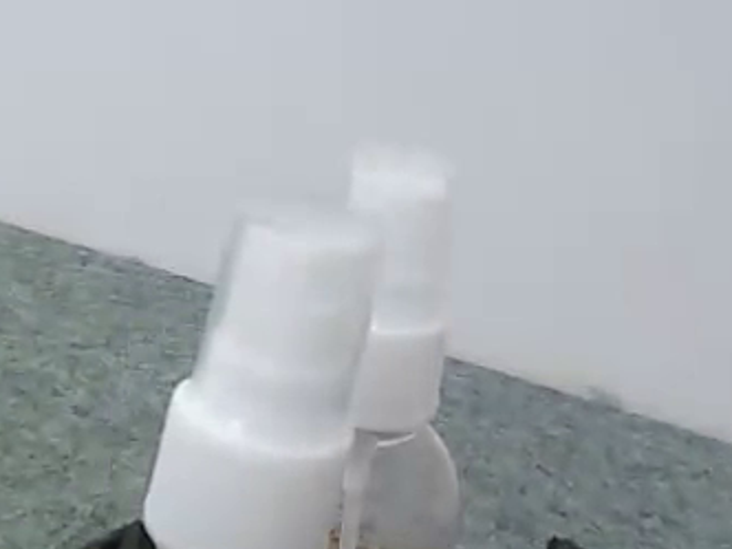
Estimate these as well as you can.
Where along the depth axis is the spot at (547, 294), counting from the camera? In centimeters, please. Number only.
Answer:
38.2
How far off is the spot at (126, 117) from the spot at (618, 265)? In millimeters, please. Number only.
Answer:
198
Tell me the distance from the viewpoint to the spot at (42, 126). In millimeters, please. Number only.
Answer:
412
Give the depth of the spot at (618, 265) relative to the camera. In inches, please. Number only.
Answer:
14.6
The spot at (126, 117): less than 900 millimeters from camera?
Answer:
Yes
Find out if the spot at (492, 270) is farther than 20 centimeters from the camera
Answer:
Yes
